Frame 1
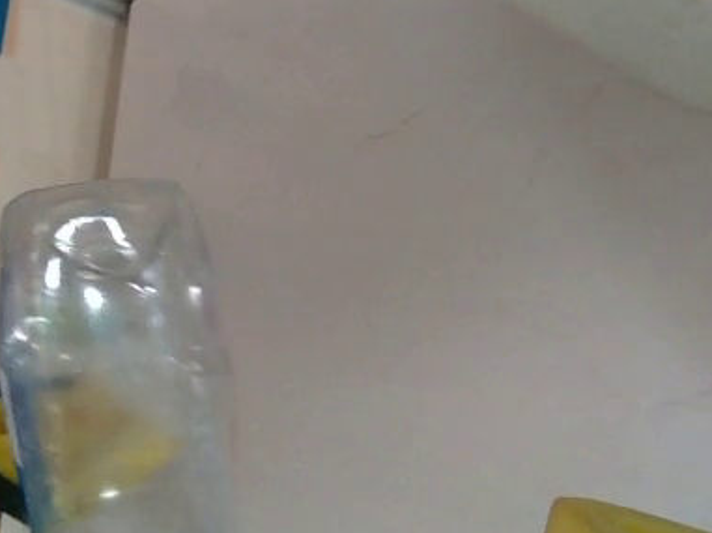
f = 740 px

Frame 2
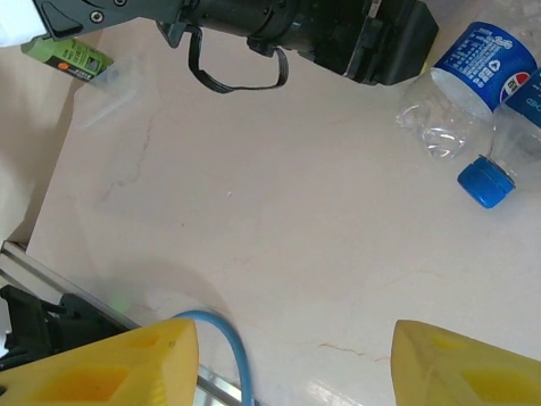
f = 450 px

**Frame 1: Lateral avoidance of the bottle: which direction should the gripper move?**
Right

